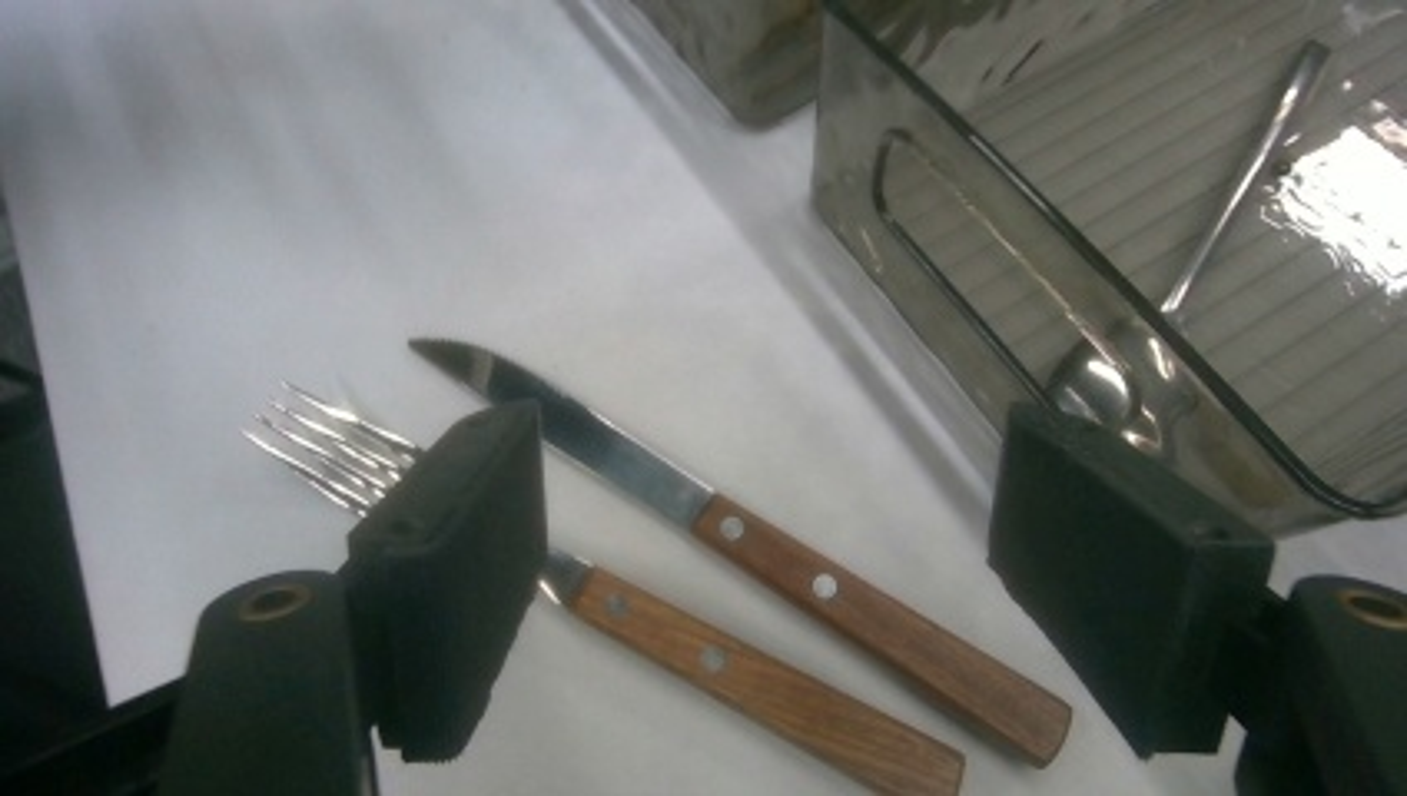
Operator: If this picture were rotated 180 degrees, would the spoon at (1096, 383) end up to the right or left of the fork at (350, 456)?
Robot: Left
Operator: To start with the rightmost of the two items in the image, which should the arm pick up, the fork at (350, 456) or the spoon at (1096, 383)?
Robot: The spoon
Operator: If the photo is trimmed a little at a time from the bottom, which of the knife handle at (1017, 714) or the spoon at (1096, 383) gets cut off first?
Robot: The knife handle
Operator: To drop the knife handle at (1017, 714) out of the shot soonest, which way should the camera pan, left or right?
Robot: Left
